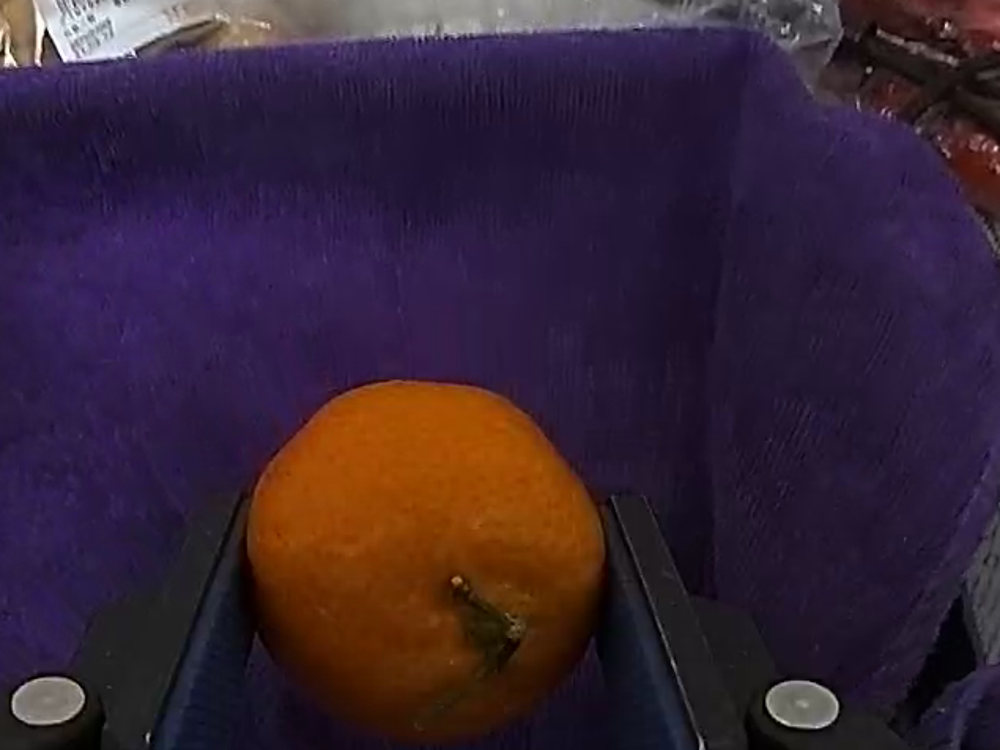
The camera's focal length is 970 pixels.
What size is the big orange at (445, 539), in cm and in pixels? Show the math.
Actual size: about 4.0 cm
Endpoints: (300, 685), (547, 438)
Size in pixels = sqrt((547 - 300)^2 + (685 - 438)^2) = 349 px
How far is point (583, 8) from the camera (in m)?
0.20
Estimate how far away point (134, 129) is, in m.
0.18
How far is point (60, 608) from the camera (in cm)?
14.4
